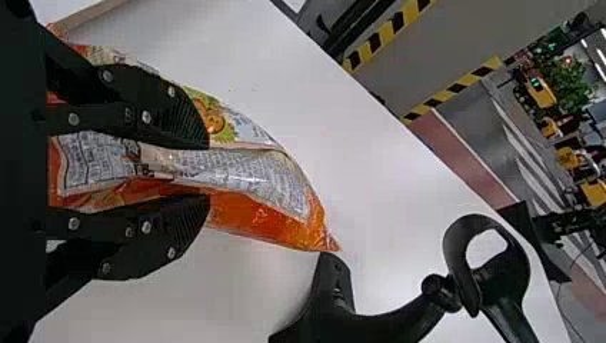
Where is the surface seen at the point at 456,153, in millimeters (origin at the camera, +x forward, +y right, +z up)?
(3138, 1508, 168)

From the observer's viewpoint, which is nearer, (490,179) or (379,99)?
(379,99)

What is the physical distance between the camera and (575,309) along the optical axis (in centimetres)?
326.5

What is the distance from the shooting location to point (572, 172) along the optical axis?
8127mm

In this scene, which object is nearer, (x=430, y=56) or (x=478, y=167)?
(x=430, y=56)

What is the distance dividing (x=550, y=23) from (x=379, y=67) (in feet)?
3.353

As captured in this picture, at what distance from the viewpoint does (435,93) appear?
226.6cm

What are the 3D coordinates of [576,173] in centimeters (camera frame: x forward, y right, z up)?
(806.3, 704.3, -9.2)

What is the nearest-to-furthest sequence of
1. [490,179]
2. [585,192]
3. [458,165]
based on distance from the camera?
[458,165] → [490,179] → [585,192]

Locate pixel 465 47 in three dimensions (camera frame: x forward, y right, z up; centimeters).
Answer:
(202.7, 103.4, 80.5)

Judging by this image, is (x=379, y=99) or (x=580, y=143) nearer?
(x=379, y=99)

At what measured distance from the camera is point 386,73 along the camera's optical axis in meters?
2.288

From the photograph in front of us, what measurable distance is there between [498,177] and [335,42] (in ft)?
9.087

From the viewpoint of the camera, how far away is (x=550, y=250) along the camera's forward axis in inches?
104.64

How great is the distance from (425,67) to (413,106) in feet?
1.001

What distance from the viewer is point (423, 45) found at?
82.21 inches

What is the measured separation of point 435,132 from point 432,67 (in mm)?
940

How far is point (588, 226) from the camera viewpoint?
248.3 cm

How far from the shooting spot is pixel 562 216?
263.4 centimetres

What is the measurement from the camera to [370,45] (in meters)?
2.128

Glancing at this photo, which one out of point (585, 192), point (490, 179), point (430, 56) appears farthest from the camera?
point (585, 192)

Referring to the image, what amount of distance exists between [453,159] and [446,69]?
3.716 ft

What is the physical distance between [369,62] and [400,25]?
0.336 metres
